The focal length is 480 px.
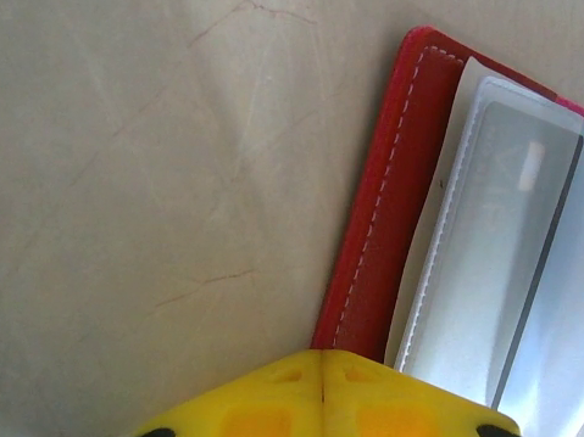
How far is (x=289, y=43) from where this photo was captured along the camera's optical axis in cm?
7.1

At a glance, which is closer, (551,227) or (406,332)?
(406,332)

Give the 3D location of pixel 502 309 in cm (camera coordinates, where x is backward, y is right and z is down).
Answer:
(-11.9, 5.3, 2.3)

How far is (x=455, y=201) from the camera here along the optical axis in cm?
9.1

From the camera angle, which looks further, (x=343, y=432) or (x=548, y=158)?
(x=548, y=158)

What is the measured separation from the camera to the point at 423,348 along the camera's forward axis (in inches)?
3.99

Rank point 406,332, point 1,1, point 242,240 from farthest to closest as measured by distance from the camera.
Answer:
point 406,332 → point 242,240 → point 1,1

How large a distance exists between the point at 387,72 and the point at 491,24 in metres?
0.033

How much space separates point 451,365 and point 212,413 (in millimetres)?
64

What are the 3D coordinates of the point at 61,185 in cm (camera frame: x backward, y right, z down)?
(-5.9, -2.8, -0.4)

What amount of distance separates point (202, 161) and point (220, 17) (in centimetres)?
2.0

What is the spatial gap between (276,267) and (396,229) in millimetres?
26

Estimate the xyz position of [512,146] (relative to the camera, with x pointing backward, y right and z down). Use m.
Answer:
(-0.096, 0.046, -0.015)

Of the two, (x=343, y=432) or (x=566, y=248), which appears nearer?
(x=343, y=432)

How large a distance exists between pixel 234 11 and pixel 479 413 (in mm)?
65

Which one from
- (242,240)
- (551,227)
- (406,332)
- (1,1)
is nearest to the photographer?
(1,1)

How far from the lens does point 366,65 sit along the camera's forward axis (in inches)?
3.20

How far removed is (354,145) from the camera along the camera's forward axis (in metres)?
0.085

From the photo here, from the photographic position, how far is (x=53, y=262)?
6.1 centimetres

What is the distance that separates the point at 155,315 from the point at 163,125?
2.8 cm

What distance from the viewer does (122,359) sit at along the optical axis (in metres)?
0.071

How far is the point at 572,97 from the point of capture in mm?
130

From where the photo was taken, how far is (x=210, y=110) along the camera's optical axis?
0.067 metres
